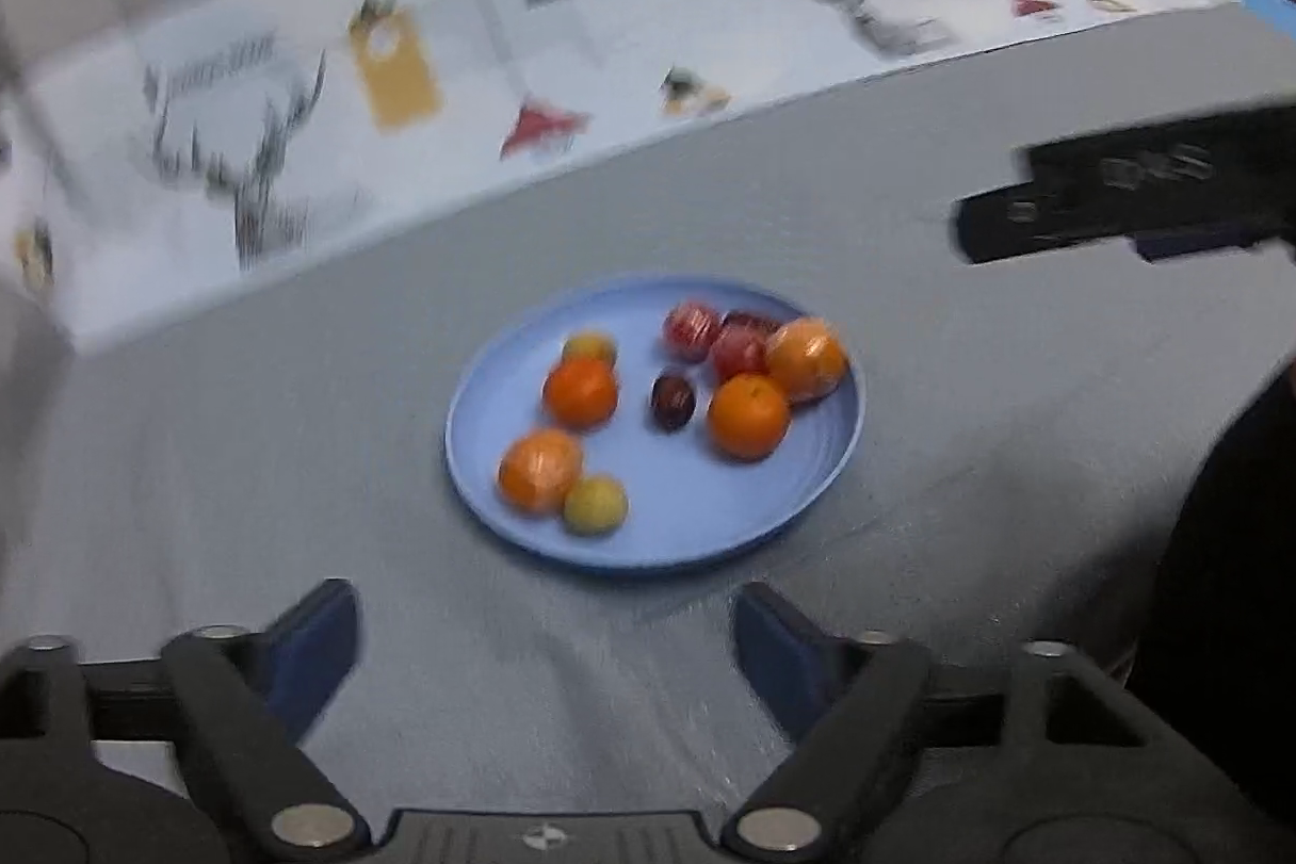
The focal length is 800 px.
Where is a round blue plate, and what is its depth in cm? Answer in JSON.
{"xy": [682, 543], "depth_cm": 33.2}
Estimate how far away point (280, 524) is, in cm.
39.3
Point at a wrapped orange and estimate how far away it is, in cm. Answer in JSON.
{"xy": [538, 469], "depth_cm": 35.0}
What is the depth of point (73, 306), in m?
0.58
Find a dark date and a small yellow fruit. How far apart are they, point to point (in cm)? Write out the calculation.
Dark date: at (671, 400), depth ≈ 37.8 cm
Small yellow fruit: at (597, 504), depth ≈ 33.8 cm
Difference in the image plane ≈ 5.9 cm
Depth difference = 37.8 - 33.8 = 4.0 cm
Distance = √(difference in the image plane² + depth difference²) = √(5.9² + 4.0²) = 7.1 cm
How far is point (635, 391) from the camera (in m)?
0.41
